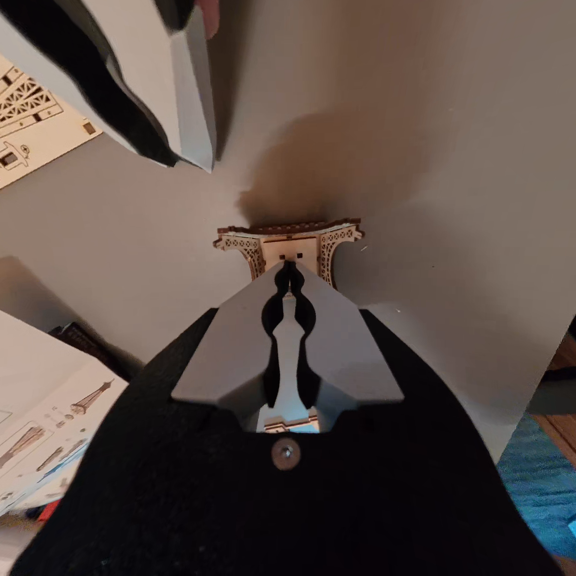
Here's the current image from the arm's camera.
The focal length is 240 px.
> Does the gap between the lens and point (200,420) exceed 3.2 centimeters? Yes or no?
yes
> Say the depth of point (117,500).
4.4 centimeters
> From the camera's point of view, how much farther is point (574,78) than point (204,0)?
4.3 centimeters
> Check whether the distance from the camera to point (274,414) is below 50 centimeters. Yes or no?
yes
